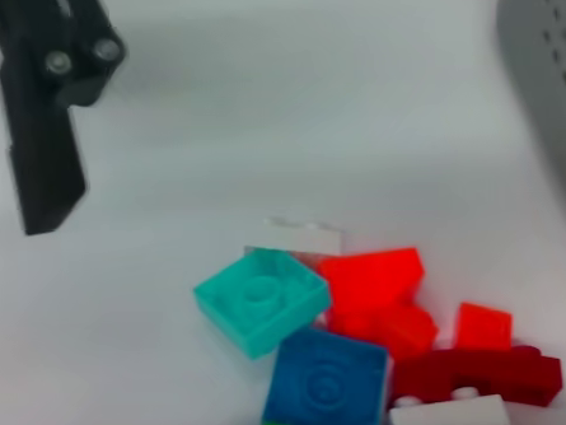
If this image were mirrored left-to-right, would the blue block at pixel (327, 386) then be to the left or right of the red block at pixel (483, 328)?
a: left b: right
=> b
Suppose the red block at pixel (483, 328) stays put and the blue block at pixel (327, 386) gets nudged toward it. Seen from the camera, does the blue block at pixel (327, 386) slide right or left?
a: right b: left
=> a
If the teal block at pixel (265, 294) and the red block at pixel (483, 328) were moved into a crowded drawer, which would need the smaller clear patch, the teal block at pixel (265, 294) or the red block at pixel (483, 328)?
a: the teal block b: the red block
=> b
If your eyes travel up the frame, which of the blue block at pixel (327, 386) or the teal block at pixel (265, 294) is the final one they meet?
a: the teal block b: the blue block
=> a
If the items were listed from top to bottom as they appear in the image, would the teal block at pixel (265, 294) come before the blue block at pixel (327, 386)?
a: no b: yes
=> b
